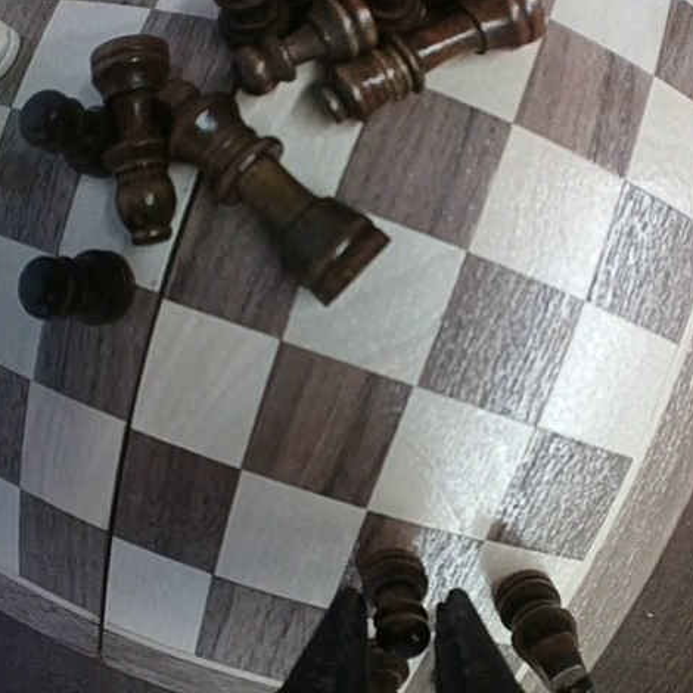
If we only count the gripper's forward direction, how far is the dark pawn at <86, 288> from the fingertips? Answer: 14 millimetres more.
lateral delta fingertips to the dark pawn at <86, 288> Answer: It's 59 millimetres to the left.
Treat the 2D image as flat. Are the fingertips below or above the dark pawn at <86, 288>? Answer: The fingertips appear below the dark pawn at <86, 288> in the 2D image.
